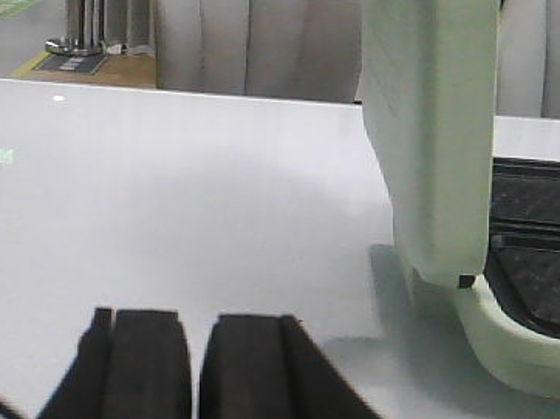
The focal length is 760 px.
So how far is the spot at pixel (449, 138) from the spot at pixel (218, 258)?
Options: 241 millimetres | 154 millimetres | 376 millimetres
241 millimetres
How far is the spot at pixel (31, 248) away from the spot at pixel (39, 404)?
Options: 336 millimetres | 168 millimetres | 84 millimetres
168 millimetres
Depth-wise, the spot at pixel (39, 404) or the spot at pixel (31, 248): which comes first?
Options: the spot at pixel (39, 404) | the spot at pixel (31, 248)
the spot at pixel (39, 404)
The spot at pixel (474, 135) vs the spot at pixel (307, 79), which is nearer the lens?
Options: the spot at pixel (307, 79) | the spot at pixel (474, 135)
the spot at pixel (474, 135)
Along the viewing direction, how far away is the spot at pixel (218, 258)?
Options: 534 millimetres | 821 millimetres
534 millimetres
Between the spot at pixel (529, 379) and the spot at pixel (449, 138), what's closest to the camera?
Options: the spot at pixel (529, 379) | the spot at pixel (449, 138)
the spot at pixel (449, 138)
